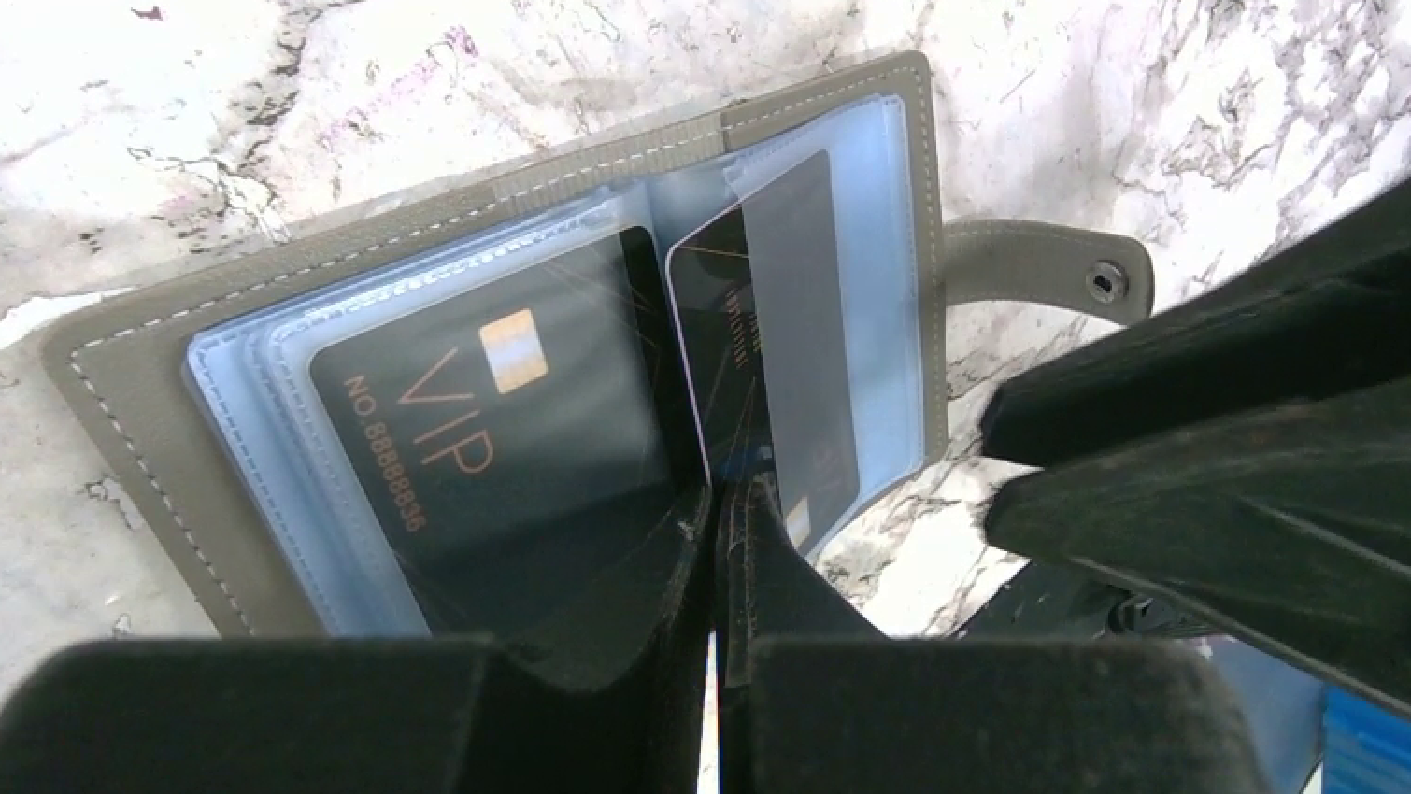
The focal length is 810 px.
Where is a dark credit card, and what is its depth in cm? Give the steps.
Pixel: (507, 406)
Opposite edges: (372, 506), (684, 385)
Size in pixels = sqrt((684 - 372)**2 + (506 - 385)**2) = 335 px
Physical size ~ 5.3 cm
Distance = focal length * physical size / size in pixels = 810 * 5.3 / 335 = 12.8 cm
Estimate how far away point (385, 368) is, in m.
0.11
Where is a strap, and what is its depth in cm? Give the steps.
Pixel: (1041, 264)
Opposite edges: (946, 257), (1154, 282)
Size in pixels = sqrt((1154 - 946)**2 + (282 - 257)**2) = 209 px
Physical size ~ 5.2 cm
Distance = focal length * physical size / size in pixels = 810 * 5.2 / 209 = 20.2 cm
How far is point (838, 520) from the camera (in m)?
0.19
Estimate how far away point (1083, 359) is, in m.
0.14
